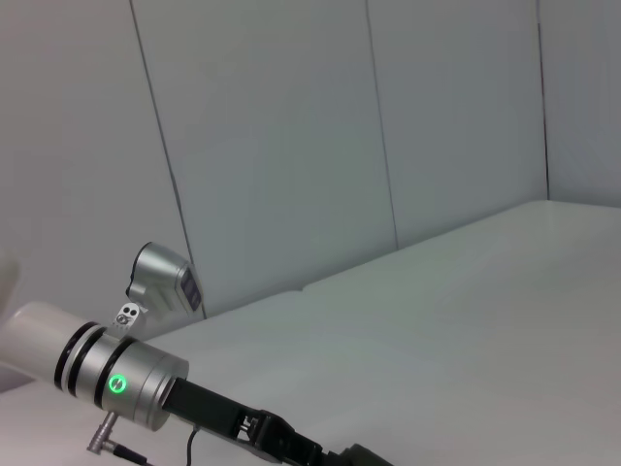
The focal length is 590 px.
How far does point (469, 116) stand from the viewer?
1.108 meters

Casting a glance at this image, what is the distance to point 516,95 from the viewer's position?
1.145m

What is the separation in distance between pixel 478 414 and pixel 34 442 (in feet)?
1.576

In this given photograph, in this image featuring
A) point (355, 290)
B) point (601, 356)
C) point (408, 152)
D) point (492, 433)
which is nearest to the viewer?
point (492, 433)

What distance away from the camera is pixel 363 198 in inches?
41.01

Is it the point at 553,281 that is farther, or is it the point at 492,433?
the point at 553,281

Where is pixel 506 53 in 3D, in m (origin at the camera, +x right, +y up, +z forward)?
(0.356, 0.341, 1.112)

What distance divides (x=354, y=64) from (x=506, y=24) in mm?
330

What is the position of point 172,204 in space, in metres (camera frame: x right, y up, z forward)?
(-0.216, 0.047, 0.884)

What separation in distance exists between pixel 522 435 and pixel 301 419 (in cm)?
21.3

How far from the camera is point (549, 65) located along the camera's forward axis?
3.713ft

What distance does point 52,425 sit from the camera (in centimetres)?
68.5

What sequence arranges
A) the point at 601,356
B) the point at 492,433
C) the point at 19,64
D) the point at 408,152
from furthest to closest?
the point at 408,152 → the point at 19,64 → the point at 601,356 → the point at 492,433

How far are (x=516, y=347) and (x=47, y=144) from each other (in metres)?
0.644

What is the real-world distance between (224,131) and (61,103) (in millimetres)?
228

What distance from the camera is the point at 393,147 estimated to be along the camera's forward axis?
1049mm

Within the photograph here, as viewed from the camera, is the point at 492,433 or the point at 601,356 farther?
the point at 601,356

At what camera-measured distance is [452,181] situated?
44.29 inches

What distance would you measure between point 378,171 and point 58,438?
651mm

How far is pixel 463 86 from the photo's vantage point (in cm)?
108.6

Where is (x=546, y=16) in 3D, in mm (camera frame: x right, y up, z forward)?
(430, 407, 1106)

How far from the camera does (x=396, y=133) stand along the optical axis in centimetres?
104.5

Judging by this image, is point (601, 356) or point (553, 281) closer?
point (601, 356)
